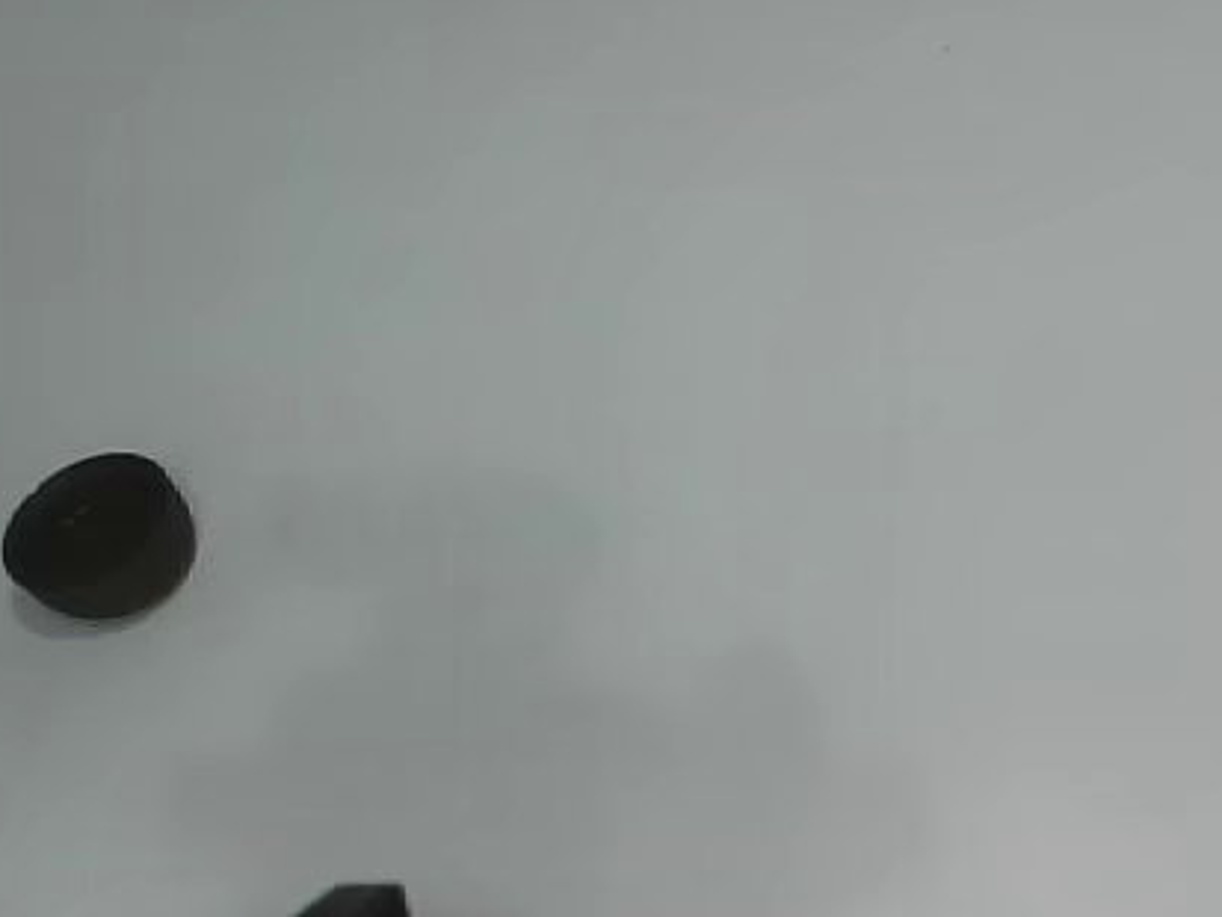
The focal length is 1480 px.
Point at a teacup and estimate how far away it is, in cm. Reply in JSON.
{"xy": [102, 536], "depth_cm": 42.1}
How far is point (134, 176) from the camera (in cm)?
53.4
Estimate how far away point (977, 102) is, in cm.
52.2
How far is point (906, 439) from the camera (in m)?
0.440
